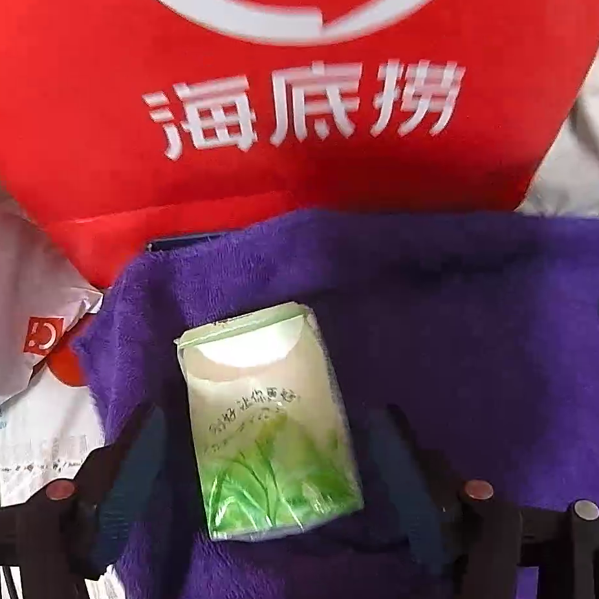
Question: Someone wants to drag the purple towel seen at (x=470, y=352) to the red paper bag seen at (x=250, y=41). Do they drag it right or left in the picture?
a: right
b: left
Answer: b

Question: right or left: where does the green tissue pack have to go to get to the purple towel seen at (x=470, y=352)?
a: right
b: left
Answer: a

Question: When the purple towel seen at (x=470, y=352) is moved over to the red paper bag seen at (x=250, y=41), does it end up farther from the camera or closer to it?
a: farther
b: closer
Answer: b

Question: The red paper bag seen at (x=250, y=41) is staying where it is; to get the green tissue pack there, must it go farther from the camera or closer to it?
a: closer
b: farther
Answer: a

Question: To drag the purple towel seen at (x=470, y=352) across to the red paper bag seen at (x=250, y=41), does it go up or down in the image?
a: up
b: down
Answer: a

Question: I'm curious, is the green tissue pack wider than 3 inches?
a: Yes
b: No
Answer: b

